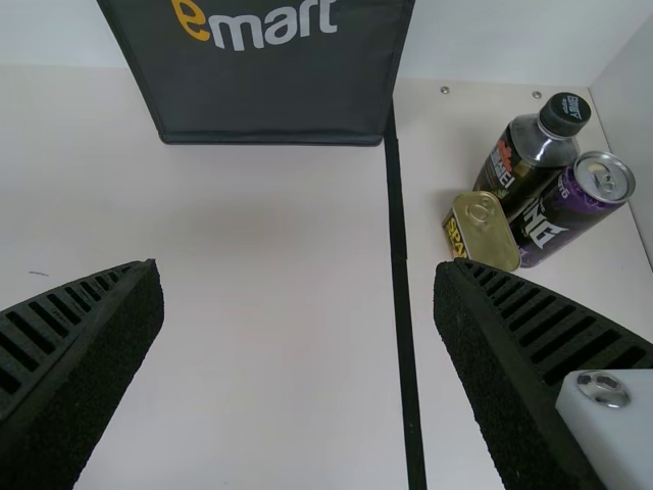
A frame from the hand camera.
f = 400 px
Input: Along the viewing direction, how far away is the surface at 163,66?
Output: I'd say 41 cm.
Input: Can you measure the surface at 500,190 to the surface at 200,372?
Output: Close to 38 cm.
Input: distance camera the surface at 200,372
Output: Close to 41 cm.
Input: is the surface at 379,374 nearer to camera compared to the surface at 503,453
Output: No.
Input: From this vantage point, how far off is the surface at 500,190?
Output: Maybe 45 cm.
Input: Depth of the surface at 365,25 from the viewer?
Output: About 37 cm from the camera.
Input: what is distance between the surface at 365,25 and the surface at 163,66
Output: 21 cm
